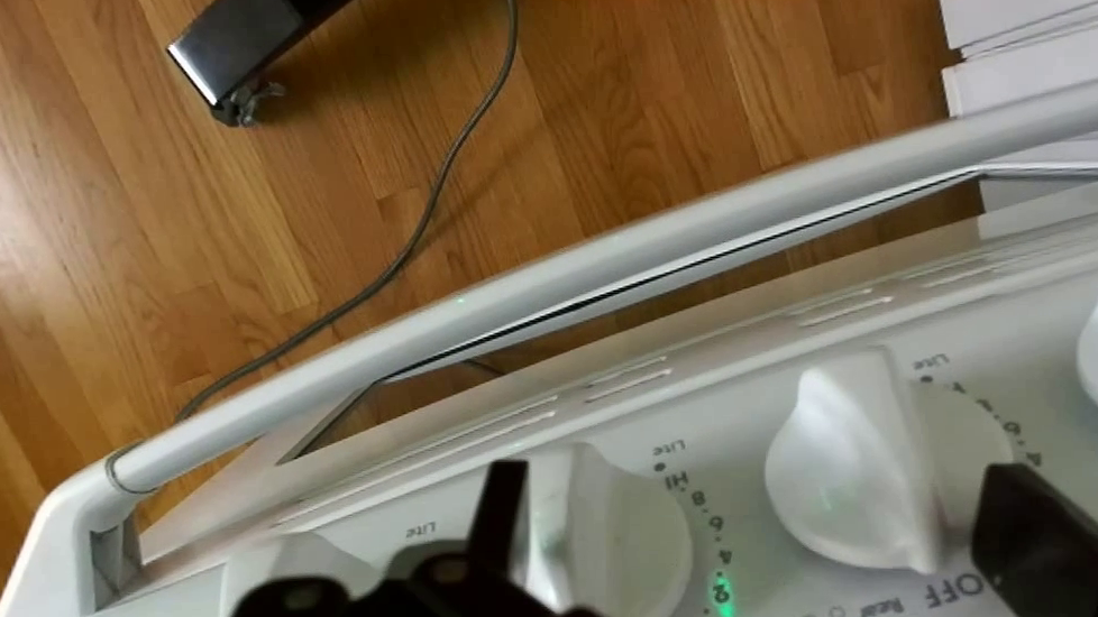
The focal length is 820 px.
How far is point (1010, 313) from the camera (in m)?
0.221
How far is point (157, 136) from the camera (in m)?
1.023
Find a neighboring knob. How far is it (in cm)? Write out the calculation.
Location: (887, 444)
Edges: (791, 415), (972, 523)
Span in the image = √((972 − 791)² + (523 − 415)²) = 211 px
Physical span ≈ 4.4 cm
Depth = focal length × physical span ÷ span in the image = 820 × 4.4 ÷ 211 = 17.1 cm
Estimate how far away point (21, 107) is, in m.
1.021
